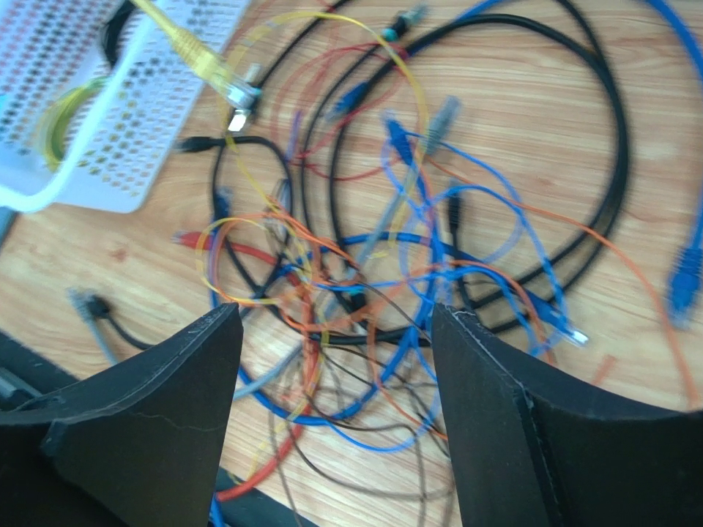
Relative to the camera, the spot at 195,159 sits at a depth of 44 centimetres.
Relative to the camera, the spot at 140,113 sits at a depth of 39 centimetres.
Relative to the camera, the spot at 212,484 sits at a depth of 12 centimetres.
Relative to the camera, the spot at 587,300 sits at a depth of 29 centimetres.
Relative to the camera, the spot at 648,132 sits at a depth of 30 centimetres.
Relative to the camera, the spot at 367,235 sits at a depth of 35 centimetres.
